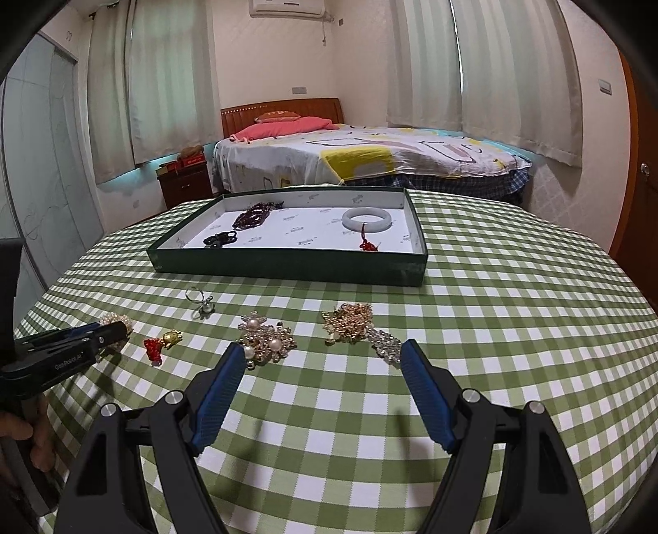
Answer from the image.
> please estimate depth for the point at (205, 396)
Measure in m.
approximately 0.074 m
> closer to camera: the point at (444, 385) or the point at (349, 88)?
the point at (444, 385)
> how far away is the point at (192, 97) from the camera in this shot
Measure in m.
approximately 1.645 m
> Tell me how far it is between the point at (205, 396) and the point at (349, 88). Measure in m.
approximately 3.050 m
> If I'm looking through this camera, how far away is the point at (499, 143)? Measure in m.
approximately 1.132 m
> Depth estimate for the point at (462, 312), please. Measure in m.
approximately 0.189 m
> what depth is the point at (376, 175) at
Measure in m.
approximately 0.628 m
